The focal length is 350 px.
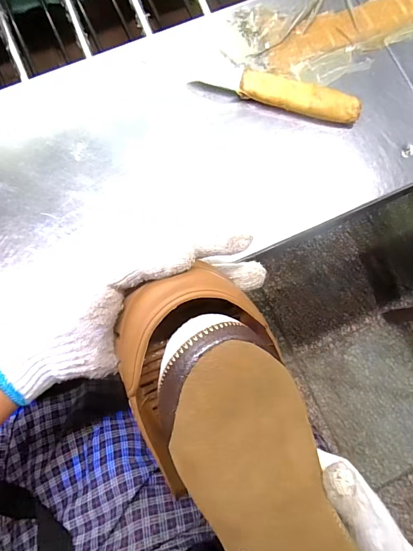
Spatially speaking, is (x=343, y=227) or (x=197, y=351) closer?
(x=197, y=351)

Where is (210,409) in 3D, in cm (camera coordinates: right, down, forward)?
(0.3, 7.9, 20.5)

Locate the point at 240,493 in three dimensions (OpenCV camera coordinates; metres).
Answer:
(0.020, 0.130, 0.206)

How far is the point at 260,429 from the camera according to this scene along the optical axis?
21.7 centimetres

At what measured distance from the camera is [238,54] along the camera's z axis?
0.34 metres

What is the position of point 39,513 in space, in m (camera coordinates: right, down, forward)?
(-0.157, 0.222, 0.323)

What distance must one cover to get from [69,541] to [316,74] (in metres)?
0.49

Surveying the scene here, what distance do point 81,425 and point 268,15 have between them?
46.5 cm

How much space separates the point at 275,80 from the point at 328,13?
4.15 inches

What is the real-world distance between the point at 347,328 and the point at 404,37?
0.80m

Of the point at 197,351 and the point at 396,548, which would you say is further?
the point at 396,548

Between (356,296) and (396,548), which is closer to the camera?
(396,548)

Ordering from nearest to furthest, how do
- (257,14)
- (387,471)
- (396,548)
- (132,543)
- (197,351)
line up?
(197,351), (396,548), (132,543), (257,14), (387,471)

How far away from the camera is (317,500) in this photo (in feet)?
0.71

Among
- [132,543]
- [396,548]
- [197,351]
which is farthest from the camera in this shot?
[132,543]

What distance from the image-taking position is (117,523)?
0.32 metres

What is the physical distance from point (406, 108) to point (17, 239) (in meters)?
0.38

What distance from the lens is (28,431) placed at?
389mm

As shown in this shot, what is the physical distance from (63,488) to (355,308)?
89.1 cm

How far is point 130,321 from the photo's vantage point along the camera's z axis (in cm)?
22.4

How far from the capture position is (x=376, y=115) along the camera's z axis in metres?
0.33

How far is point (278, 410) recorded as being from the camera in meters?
0.23

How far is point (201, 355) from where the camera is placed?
0.669 feet
